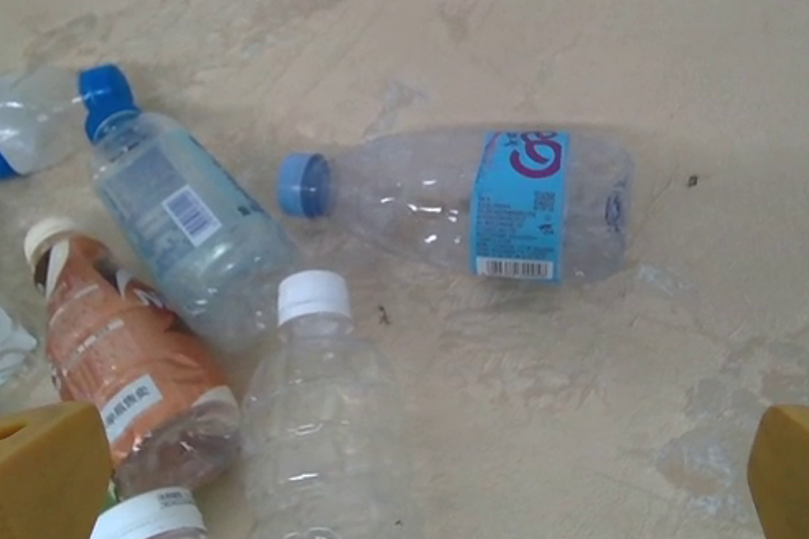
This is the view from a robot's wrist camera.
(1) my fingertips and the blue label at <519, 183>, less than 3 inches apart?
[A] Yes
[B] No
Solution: B
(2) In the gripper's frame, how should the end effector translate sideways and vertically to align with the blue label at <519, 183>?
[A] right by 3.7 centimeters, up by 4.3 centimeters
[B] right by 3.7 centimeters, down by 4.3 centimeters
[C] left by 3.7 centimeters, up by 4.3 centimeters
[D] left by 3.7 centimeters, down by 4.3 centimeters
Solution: B
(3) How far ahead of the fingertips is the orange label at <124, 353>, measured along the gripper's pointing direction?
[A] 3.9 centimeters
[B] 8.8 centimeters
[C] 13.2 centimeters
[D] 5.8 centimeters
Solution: C
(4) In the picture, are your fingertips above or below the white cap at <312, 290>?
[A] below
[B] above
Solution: A
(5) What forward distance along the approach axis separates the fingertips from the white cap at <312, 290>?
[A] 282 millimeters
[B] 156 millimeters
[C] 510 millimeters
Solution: B
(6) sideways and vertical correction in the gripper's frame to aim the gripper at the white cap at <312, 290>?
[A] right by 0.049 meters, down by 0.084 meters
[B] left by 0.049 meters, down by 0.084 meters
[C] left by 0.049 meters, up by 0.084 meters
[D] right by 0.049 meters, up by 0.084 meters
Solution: B
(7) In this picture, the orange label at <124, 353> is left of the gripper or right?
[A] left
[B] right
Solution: A
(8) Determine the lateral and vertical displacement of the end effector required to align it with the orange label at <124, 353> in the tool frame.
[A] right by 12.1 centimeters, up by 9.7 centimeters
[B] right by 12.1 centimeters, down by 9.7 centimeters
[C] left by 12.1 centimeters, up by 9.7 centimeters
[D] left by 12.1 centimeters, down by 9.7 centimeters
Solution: D
